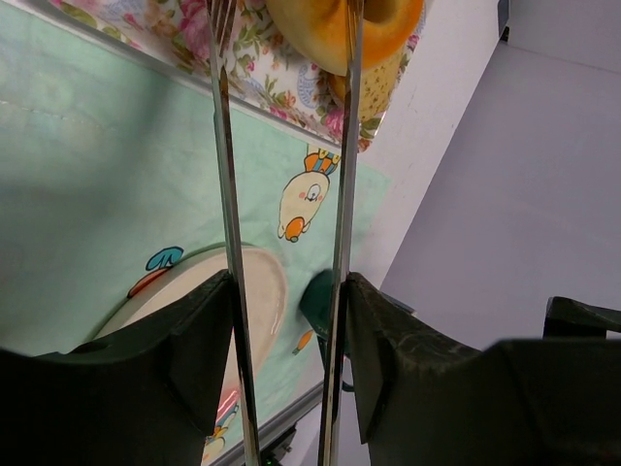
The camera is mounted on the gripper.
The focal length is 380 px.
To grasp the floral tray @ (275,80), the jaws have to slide left.
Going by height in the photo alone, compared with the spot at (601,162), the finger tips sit lower.
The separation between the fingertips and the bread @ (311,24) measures 4.9in.
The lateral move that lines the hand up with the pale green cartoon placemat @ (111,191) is 3.3in left.
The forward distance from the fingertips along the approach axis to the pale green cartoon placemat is 1.8in.
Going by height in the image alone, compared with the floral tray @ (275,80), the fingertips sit lower.
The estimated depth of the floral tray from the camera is 9.1in.
